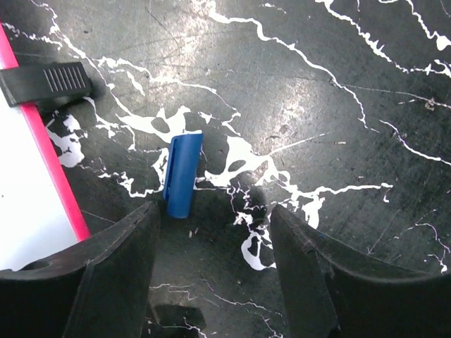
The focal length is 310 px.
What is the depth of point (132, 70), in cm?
14.3
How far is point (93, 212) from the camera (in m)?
0.151
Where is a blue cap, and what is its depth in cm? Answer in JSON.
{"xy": [185, 144], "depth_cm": 14.2}
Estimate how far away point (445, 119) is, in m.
0.166
